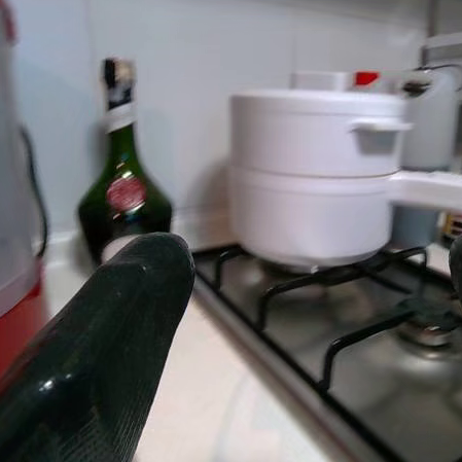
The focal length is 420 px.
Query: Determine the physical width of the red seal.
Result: I'd put it at 3.7 cm.
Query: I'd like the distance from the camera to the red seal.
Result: Close to 42.9 cm.
